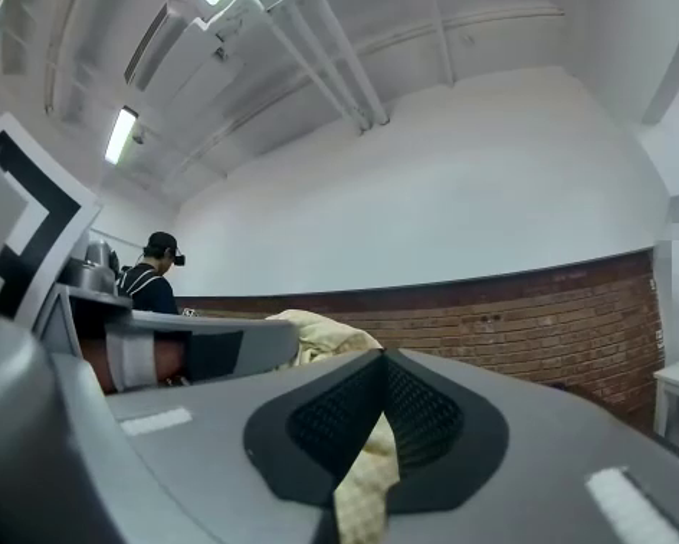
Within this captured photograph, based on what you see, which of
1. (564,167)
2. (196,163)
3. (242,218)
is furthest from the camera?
(196,163)

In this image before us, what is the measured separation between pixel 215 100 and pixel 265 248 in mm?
1634

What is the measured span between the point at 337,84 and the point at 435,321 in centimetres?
176.7

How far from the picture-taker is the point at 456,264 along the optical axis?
108.7cm

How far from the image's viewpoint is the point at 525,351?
88.9cm

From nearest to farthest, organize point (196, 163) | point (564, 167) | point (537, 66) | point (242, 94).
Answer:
1. point (564, 167)
2. point (537, 66)
3. point (242, 94)
4. point (196, 163)

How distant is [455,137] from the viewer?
3.899 feet

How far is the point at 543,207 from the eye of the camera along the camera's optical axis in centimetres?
82.8

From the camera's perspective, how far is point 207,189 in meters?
3.237

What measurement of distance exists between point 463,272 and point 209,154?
10.437 ft

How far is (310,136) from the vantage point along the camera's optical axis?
80.77 inches

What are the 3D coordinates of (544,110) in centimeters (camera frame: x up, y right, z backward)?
(111.4, 137.2, -82.0)

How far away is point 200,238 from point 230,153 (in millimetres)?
1250

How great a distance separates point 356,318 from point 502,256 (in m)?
1.024

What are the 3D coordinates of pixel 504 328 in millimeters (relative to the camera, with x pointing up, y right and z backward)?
(-347, 890, -980)

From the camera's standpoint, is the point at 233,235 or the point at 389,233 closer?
the point at 389,233

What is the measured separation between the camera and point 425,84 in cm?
136.4

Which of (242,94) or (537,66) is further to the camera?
(242,94)

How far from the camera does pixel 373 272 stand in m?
1.376

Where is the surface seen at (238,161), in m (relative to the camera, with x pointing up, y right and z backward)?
(1.395, -1.393, -2.622)

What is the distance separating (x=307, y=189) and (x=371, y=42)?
4.440 ft

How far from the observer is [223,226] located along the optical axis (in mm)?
2593

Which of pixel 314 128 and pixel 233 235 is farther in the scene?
pixel 233 235
